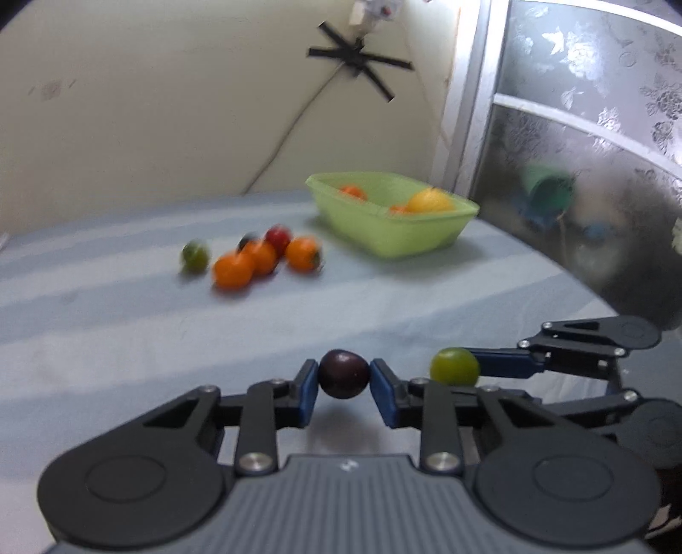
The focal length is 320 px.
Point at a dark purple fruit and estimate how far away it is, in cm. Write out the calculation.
Position in the image: (344, 373)
Edge pixels: (338, 399), (348, 351)
Apparent size = sqrt((348 - 338)^2 + (399 - 351)^2) = 49 px
Actual size ≈ 2.3 cm
Depth = focal length * actual size / apparent size = 320 * 2.3 / 49 = 15.0 cm
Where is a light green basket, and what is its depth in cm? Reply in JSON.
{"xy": [383, 230], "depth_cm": 29.9}
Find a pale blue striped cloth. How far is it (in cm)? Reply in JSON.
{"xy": [128, 332], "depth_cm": 18.1}
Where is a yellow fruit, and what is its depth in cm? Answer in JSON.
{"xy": [429, 200], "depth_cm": 35.2}
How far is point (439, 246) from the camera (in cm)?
36.2
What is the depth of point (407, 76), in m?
0.507
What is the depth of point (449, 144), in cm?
61.1
